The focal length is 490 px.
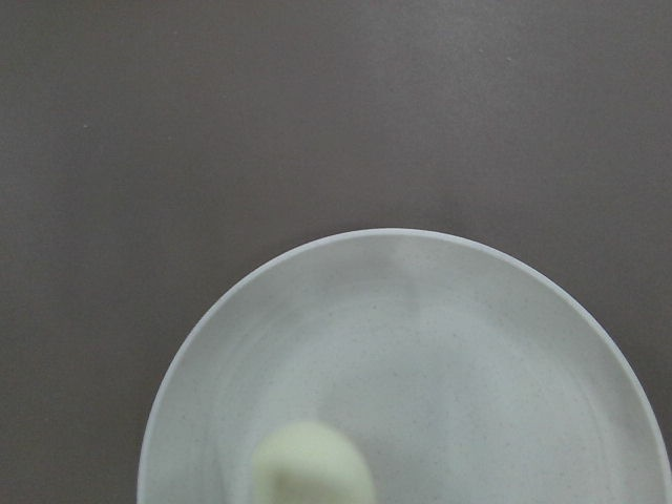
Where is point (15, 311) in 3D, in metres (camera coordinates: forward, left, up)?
(0.242, 0.161, -0.031)

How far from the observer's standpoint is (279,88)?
254mm

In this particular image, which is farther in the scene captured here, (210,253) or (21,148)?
(21,148)

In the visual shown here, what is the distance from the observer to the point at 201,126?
25.4 centimetres

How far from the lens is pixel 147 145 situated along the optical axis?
255 mm

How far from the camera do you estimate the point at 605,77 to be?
0.779ft

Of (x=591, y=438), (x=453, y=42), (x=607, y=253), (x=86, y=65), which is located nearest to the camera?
(x=591, y=438)

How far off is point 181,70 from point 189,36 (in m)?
0.022

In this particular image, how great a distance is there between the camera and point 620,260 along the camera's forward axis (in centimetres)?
21.8

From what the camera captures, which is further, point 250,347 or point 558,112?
point 558,112

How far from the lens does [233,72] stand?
25.9 centimetres

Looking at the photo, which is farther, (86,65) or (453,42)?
(86,65)

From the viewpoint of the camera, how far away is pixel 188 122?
0.256m

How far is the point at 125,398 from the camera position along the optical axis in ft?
0.745

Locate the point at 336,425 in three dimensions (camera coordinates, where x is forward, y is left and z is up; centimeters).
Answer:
(21.1, 0.0, -7.6)

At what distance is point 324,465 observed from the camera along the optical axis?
20.8 cm

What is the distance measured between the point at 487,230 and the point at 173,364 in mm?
151

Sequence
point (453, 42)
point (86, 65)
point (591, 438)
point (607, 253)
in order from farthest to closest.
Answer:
point (86, 65) → point (453, 42) → point (607, 253) → point (591, 438)

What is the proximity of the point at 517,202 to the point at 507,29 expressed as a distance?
0.093m

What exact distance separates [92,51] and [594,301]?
0.953 ft

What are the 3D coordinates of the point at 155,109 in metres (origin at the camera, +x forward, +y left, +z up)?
(0.259, 0.097, 0.075)

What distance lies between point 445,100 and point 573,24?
0.251 ft

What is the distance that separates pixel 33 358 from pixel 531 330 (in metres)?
0.232
